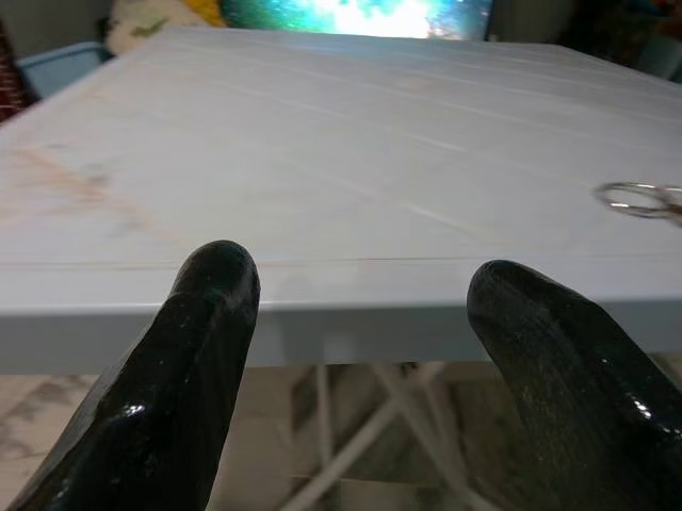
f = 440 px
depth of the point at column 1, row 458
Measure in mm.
869 mm
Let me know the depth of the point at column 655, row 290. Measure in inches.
8.9 in
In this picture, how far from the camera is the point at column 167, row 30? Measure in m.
0.769 m
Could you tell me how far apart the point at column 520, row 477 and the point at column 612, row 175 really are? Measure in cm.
77.0 cm
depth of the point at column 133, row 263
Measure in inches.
9.0 in
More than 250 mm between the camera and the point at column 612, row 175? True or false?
true
